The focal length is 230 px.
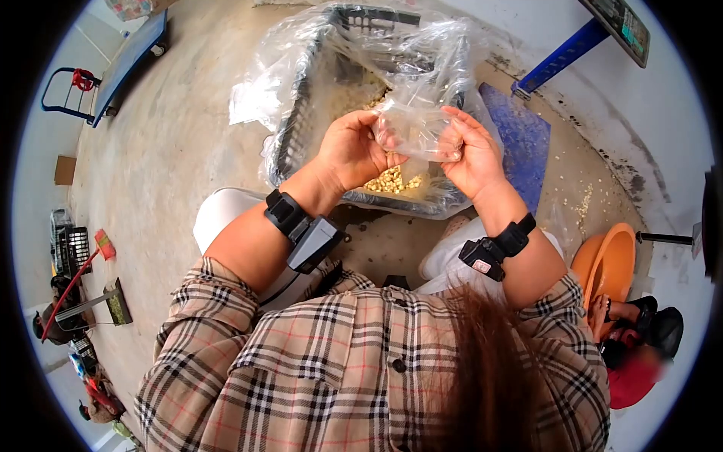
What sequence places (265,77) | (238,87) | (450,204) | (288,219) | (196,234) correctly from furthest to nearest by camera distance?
1. (238,87)
2. (265,77)
3. (450,204)
4. (196,234)
5. (288,219)

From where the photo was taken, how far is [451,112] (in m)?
0.257

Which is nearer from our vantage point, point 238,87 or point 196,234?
point 196,234

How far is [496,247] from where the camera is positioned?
10.28 inches

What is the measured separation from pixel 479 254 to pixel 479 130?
159 mm

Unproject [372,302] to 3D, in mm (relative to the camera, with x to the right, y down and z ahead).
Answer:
(10, 73, 211)

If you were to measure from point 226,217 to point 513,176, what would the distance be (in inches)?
28.15

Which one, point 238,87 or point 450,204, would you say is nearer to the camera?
point 450,204

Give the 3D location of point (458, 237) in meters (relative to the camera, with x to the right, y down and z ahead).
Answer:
(0.279, 0.034, 0.625)

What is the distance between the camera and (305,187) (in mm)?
256

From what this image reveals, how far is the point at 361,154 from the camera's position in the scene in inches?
11.02

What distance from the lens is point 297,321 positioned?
0.177 metres

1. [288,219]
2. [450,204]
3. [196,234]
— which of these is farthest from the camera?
[450,204]

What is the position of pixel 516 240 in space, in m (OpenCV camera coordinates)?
(0.183, 0.018, 0.231)

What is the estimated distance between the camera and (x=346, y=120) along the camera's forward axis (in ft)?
0.811

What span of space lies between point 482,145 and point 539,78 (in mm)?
611

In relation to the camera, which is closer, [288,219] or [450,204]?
[288,219]

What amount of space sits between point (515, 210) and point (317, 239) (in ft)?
0.780

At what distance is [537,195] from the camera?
0.582 meters

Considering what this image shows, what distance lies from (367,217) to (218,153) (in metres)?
0.583

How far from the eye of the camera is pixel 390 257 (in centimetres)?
69.7

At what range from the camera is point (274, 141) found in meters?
0.410

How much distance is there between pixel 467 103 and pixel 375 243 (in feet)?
1.526
